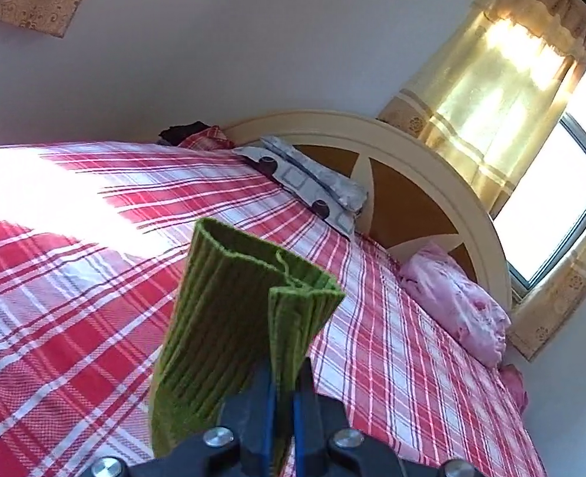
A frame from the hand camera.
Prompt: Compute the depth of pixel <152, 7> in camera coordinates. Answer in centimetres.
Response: Around 124.9 centimetres

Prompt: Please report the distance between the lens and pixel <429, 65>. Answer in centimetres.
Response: Around 157.1 centimetres

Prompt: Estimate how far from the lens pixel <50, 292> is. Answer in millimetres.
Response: Around 290 millimetres

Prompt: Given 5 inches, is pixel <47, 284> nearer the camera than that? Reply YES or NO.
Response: NO

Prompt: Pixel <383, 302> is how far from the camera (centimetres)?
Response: Around 100.7 centimetres

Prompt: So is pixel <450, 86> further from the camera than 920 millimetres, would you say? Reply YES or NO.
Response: YES

